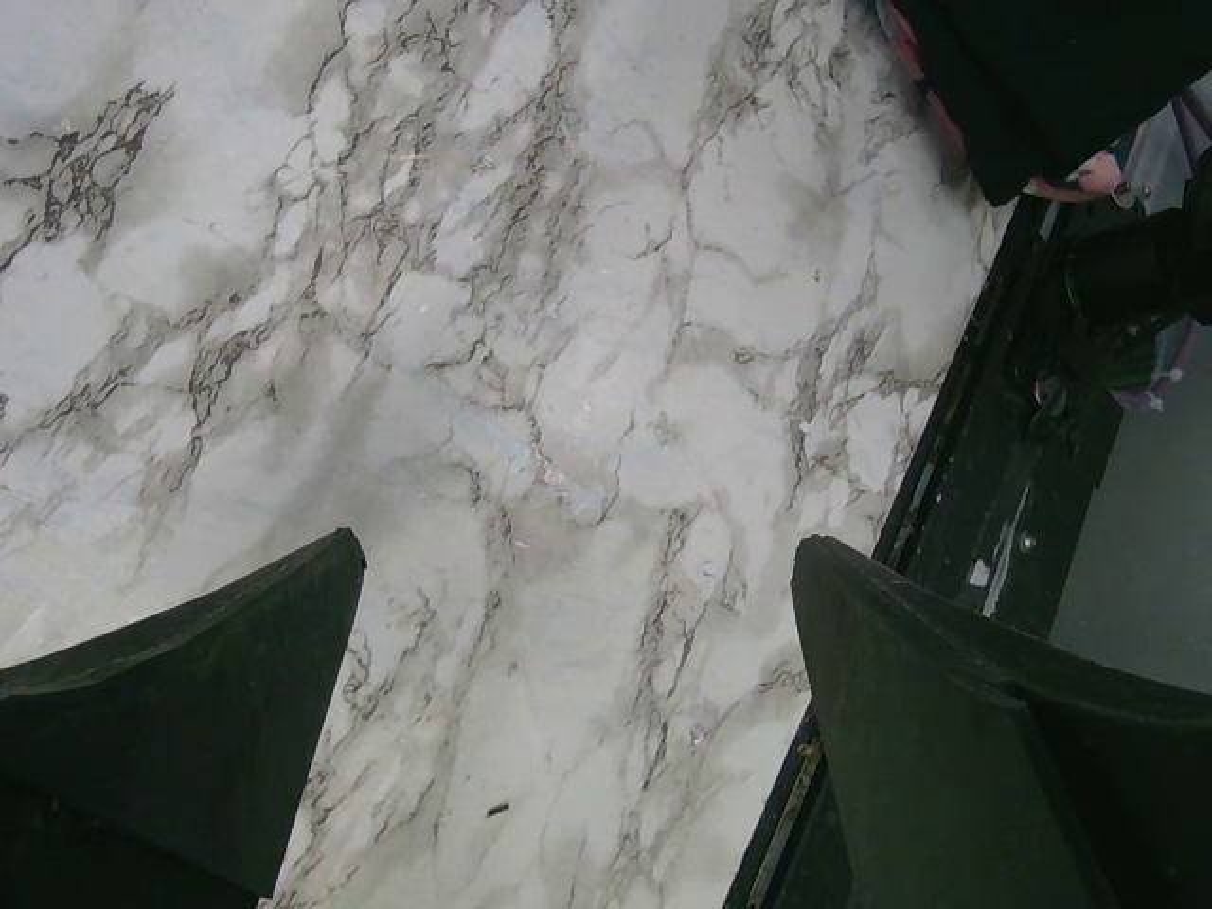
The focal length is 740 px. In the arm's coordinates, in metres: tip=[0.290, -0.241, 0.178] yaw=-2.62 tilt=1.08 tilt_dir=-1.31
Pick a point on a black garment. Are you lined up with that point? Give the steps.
Black garment: at (1042, 80)
Spot straight below the gripper: (419, 565)
Error right in the image ≈ 0.317 m
Error up in the image ≈ 0.265 m
Image right, in the arm's axes = (cos(yaw), sin(yaw)) = (cos(-2.62), sin(-2.62)) = (-0.867, -0.498)
Image up, in the arm's axes = (-sin(yaw), cos(yaw)) = (0.498, -0.867)
Move = error right × image right + error up × image up = 0.317 × (-0.867, -0.498) + 0.265 × (0.498, -0.867) = (-0.143, -0.388) m
Target = tip + move = (0.290, -0.241) + (-0.143, -0.388) = (0.147, -0.629) m
Distance to move = √((-0.143)² + (-0.388)²) = 0.414 m
Lined up (within 0.02 m)? 0.414 ≥ 0.02, so no
